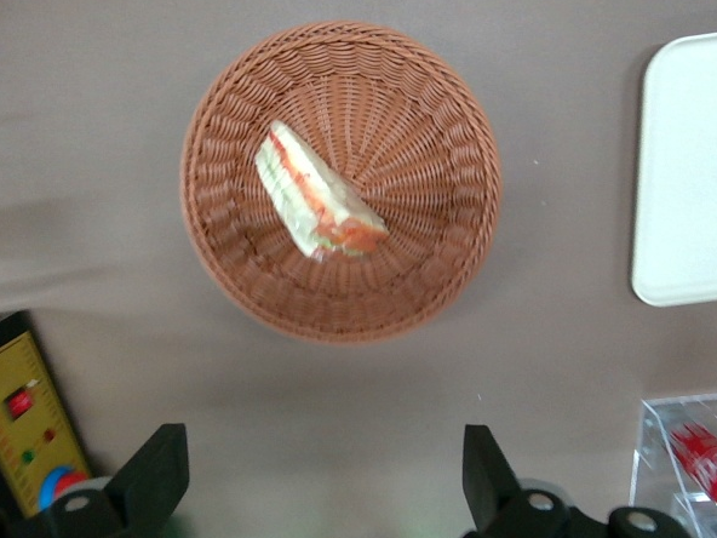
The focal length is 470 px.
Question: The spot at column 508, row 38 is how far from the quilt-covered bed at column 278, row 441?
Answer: no quilt-covered bed in view

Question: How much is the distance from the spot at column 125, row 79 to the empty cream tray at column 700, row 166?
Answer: 57.4 centimetres

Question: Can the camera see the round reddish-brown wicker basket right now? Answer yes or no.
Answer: yes

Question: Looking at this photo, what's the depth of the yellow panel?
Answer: 49.6 centimetres

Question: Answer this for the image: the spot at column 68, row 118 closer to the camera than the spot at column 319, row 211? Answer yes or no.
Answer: no

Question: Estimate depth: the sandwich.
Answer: 37.0 centimetres

